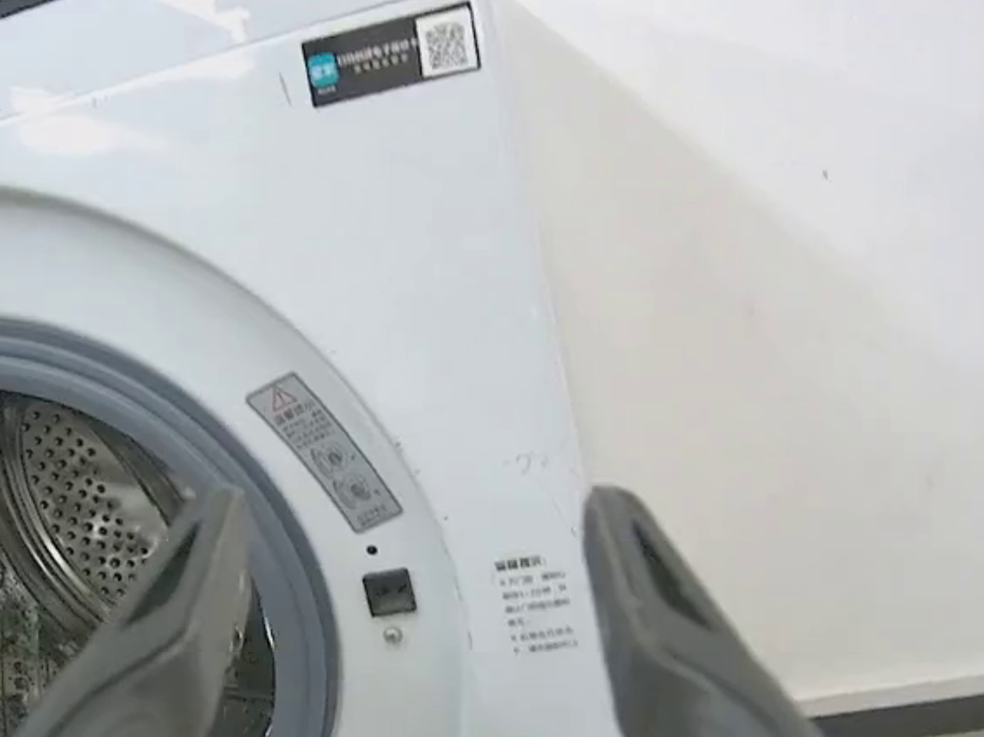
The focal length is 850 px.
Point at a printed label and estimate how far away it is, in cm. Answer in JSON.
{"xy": [285, 399], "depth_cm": 38.5}
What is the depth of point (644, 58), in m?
0.76
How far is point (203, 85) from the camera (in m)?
0.34
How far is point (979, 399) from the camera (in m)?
0.81
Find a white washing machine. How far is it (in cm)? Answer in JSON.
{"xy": [7, 127], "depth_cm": 35.9}
